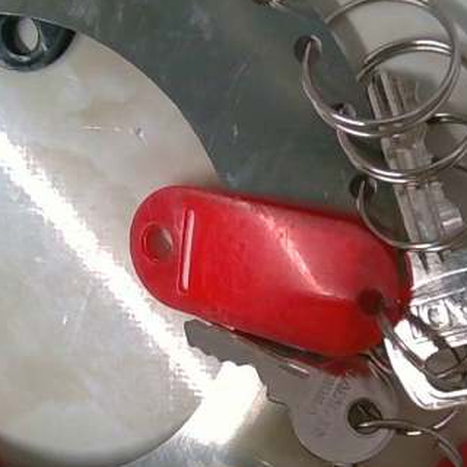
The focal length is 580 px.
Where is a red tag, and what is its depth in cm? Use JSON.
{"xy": [291, 275], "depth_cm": 8.7}
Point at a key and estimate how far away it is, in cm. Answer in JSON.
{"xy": [320, 391], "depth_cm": 9.4}
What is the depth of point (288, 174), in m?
0.093
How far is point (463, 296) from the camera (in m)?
0.087
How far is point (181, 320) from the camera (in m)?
0.108
